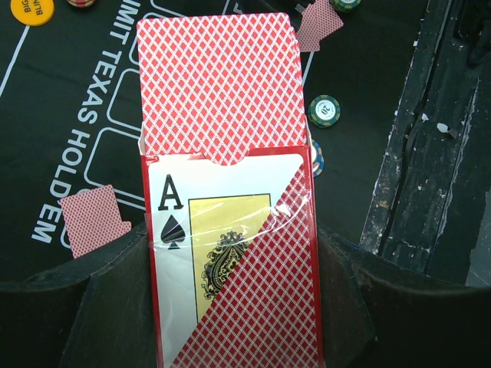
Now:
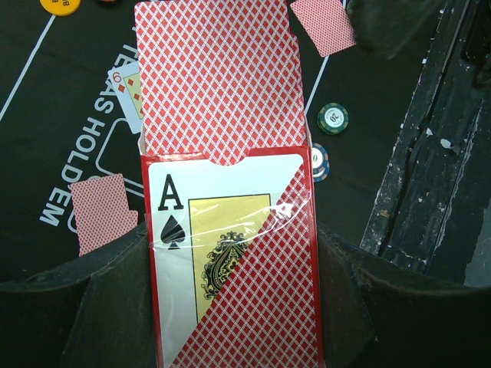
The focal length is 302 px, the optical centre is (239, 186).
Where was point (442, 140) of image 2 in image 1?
[438, 124]
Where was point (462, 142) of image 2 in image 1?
[459, 125]
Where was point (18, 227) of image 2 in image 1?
[11, 247]
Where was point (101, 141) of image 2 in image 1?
[88, 153]
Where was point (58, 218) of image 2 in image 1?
[51, 235]
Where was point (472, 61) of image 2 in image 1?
[466, 40]
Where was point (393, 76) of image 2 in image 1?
[384, 61]
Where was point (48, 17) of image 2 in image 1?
[22, 28]
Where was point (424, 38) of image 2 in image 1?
[414, 20]
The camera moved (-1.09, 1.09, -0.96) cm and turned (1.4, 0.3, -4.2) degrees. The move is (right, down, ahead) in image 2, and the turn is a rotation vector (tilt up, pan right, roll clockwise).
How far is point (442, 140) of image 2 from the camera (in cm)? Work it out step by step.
Same point in image 1: (438, 124)
Lens distortion: small
Without the rotation = (438, 124) rotated by (-1.4, -0.3, 4.2) degrees = (439, 146)
Shift in y = 146 − 140 = 6 px, too small to triangulate
Depth ≈ 42.0 cm
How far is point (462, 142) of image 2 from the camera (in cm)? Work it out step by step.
Same point in image 1: (459, 125)
Lens distortion: small
Without the rotation = (459, 125) rotated by (-1.4, -0.3, 4.2) degrees = (459, 149)
Shift in y = 149 − 142 = 7 px, too small to triangulate
Depth ≈ 42.2 cm
